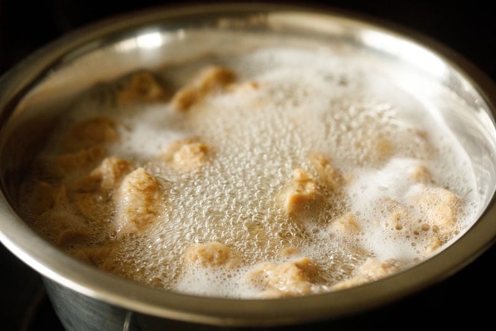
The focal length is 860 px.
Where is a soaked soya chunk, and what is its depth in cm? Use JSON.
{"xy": [424, 216], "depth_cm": 34.0}
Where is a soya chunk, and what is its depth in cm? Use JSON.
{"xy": [284, 278], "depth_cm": 30.3}
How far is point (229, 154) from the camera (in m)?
0.375
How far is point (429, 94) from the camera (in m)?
0.403
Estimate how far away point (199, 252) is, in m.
0.314
